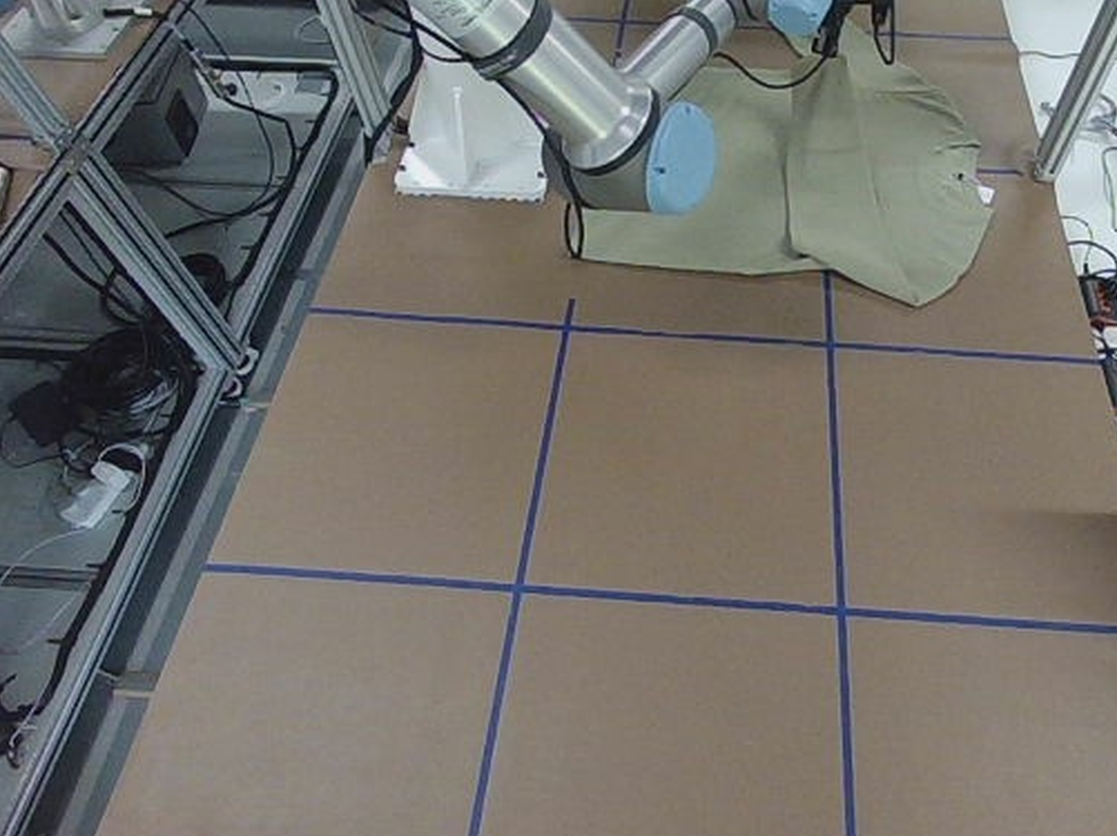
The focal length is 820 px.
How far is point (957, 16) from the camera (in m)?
1.725
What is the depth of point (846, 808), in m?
0.884
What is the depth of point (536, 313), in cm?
126.8
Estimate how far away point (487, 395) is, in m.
1.183
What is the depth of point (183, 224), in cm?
235.5
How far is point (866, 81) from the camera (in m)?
1.602
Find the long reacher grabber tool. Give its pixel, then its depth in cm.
(1104, 119), 168.1 cm
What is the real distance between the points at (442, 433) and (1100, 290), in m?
1.081
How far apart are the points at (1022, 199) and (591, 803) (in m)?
1.143
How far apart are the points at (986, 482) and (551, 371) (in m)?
0.626
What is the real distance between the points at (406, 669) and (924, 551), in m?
0.649
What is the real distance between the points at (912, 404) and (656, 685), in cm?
53.0
